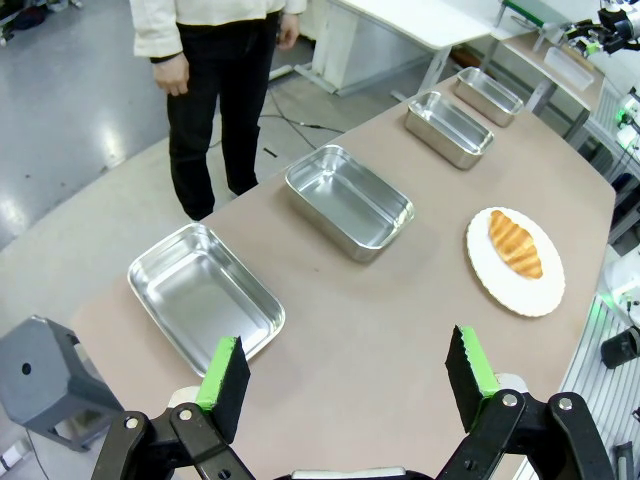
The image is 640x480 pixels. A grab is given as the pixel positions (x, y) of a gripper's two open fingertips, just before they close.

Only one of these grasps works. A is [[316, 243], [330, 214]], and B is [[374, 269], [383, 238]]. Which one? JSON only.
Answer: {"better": "A", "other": "slips"}

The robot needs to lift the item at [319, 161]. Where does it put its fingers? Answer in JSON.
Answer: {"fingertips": [[273, 172], [316, 189]]}

